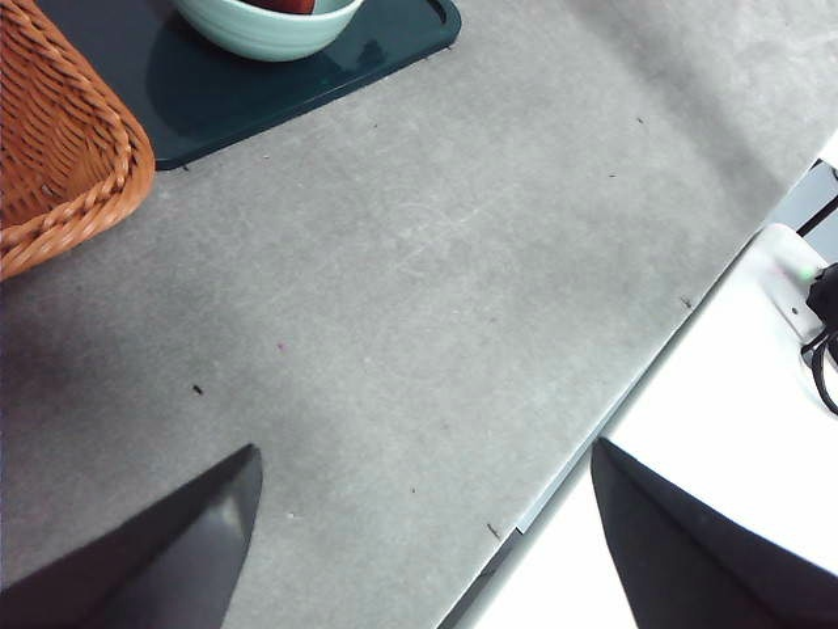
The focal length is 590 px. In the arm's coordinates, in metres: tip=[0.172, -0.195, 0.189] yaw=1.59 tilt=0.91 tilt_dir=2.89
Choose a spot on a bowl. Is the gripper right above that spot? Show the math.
Bowl: pixel (269, 24)
Going straight down, the gripper lands at: (312, 560)
Offset right in the image: about -0.054 m
Offset up in the image: about 0.247 m
Image right, in the arm's axes = (cos(yaw), sin(yaw)) = (cos(1.59), sin(1.59)) = (-0.019, 1.000)
Image up, in the arm's axes = (-sin(yaw), cos(yaw)) = (-1.000, -0.019)
Move = offset right * image right + offset up * image up = -0.054 * (-0.019, 1.000) + 0.247 * (-1.000, -0.019) = (-0.246, -0.059) m
Target = tip + move = (0.172, -0.195) + (-0.246, -0.059) = (-0.074, -0.254) m
Distance to move = sqrt((-0.246)^2 + (-0.059)^2) = 0.253 m
Lined up (within 0.02 m)? 0.253 >= 0.02, so no
